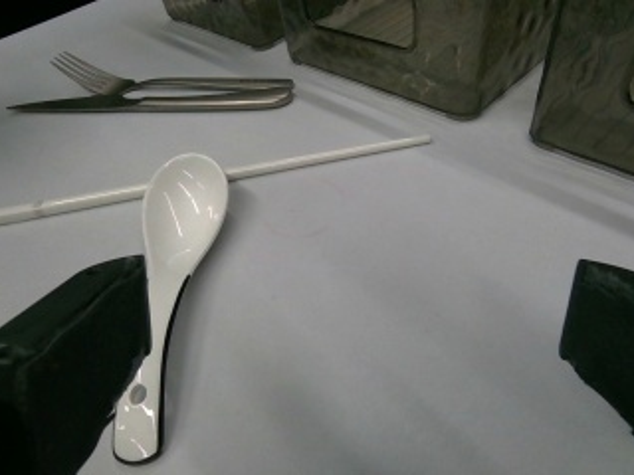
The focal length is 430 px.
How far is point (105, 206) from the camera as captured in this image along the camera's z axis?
235 mm

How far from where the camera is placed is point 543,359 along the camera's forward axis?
5.46 inches

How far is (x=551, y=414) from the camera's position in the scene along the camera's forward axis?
0.418 ft

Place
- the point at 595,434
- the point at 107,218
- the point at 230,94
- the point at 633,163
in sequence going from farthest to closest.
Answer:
the point at 230,94
the point at 107,218
the point at 633,163
the point at 595,434

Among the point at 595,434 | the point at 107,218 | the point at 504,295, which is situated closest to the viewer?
the point at 595,434

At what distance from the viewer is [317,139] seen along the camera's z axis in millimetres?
239

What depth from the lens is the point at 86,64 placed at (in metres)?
0.37

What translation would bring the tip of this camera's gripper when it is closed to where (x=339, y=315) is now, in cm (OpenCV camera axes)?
(0.1, 2.3, 5.0)

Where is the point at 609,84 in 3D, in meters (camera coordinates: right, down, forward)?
(0.113, -0.060, 0.168)

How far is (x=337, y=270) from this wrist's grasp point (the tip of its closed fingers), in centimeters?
6.5

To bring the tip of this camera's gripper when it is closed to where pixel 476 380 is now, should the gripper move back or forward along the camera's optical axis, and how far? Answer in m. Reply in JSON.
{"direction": "forward", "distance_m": 0.026}

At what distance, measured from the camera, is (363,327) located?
0.16 m

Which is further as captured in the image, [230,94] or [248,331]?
[230,94]

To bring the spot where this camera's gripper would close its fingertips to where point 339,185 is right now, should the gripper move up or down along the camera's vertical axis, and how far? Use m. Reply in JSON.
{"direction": "up", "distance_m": 0.032}

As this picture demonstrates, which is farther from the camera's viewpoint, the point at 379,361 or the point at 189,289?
the point at 189,289

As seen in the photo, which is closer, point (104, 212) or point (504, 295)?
point (504, 295)

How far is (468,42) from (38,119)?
0.998ft

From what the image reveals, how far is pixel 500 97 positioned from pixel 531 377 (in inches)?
6.25

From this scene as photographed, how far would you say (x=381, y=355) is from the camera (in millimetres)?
149

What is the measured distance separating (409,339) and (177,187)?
127mm

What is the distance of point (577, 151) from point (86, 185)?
10.20 inches

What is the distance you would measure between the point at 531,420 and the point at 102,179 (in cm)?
24.4

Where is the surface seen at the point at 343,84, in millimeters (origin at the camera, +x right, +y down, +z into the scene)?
(17, -97, 272)

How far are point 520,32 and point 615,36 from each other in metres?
0.07

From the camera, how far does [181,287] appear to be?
0.17 metres

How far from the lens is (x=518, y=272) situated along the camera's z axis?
16.1 cm

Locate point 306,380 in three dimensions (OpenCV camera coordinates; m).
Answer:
(-0.004, 0.049, 0.148)
